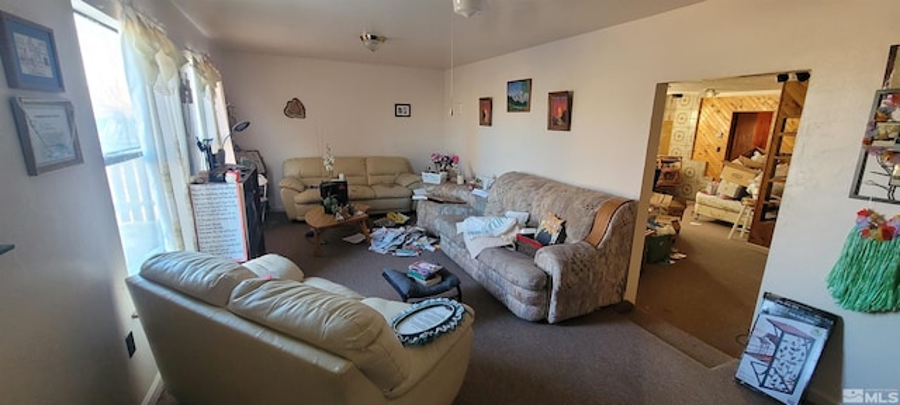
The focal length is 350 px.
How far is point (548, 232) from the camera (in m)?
3.029
